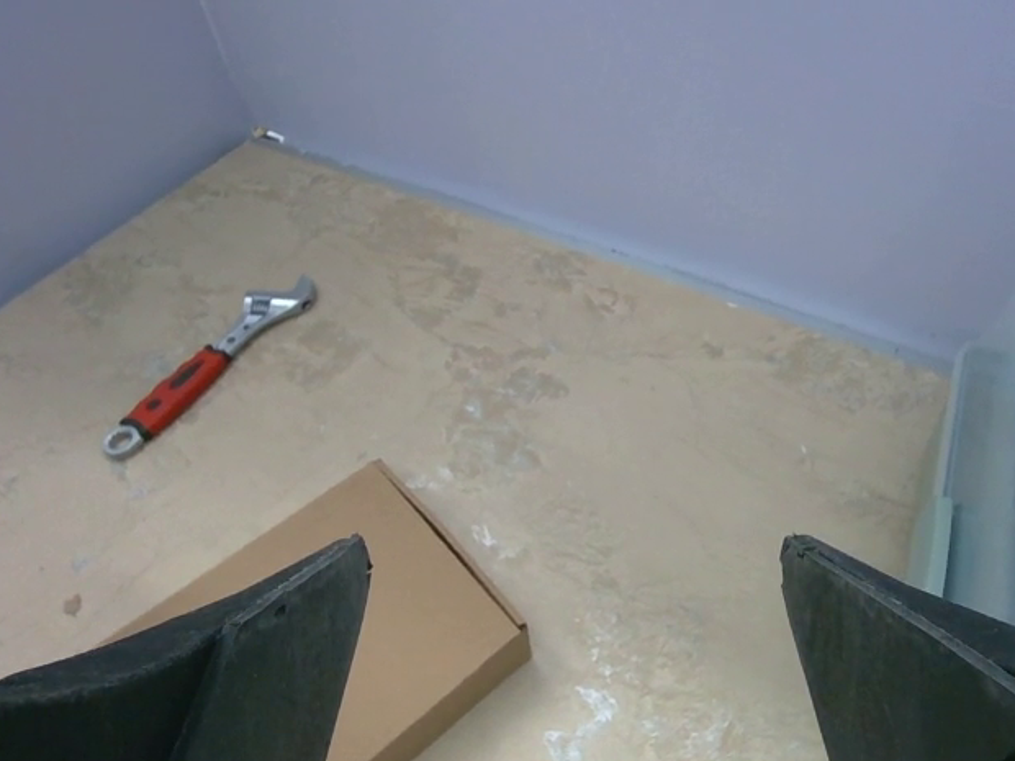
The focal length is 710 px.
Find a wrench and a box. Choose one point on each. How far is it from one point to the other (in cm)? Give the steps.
Wrench: at (269, 306), depth: about 72.8 cm
Box: at (442, 637), depth: about 46.3 cm
Gap in the image plane: about 34.2 cm
Depth gap = 72.8 - 46.3 = 26.5 cm
Straight-line distance = sqrt(gap in the image plane^2 + depth gap^2) = sqrt(34.2^2 + 26.5^2) = 43.3 cm
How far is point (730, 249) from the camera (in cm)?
73.8
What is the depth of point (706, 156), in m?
0.674
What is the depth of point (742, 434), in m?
0.635
